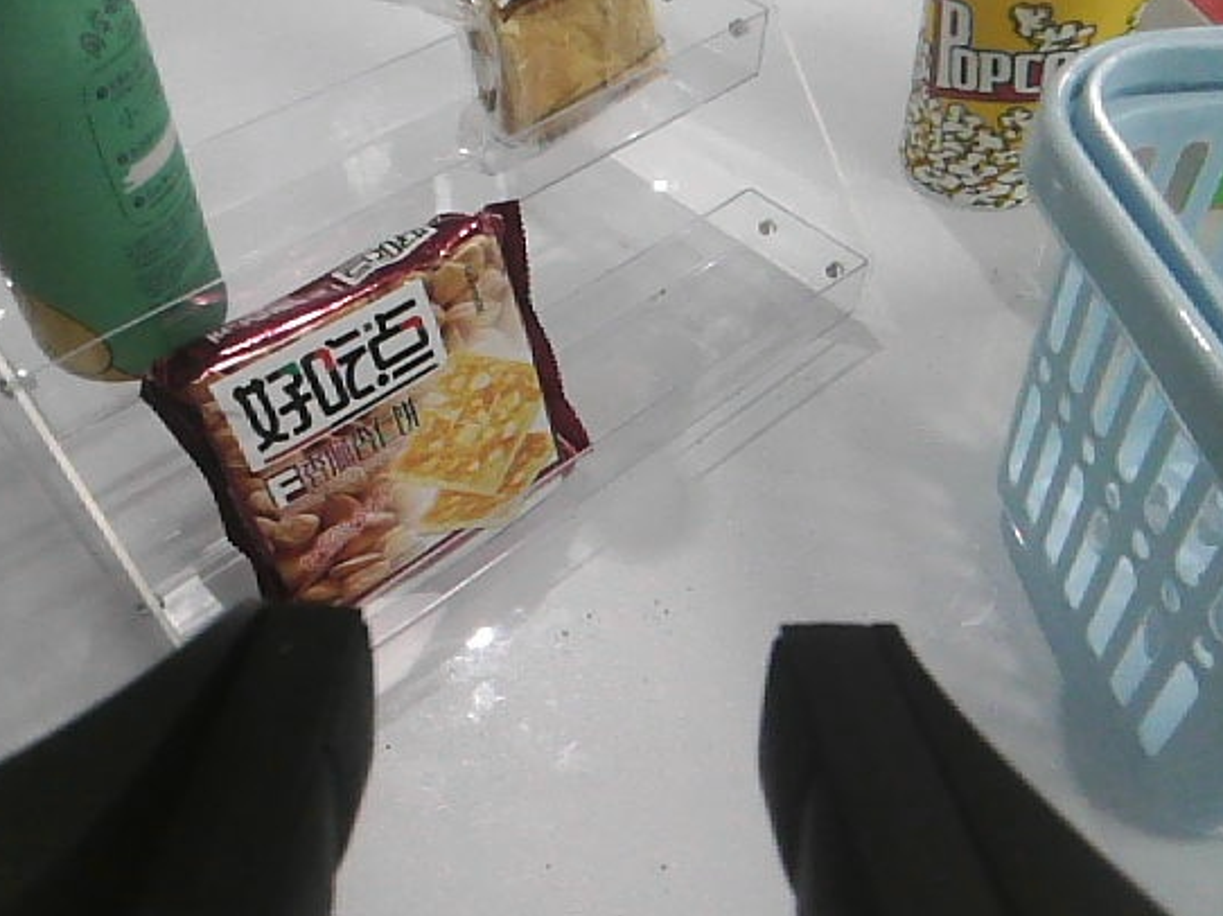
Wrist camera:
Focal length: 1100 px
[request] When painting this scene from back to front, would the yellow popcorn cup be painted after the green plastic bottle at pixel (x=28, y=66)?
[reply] No.
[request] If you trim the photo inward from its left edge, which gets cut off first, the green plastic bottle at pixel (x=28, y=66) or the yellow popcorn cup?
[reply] The green plastic bottle.
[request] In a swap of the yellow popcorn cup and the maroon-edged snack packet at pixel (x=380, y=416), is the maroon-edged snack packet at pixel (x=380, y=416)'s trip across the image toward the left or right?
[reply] Right.
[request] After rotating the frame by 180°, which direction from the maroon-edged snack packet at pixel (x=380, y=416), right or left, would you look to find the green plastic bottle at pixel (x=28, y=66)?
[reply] Right.
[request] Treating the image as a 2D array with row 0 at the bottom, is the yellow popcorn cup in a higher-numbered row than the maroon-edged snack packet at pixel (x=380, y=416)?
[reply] Yes.
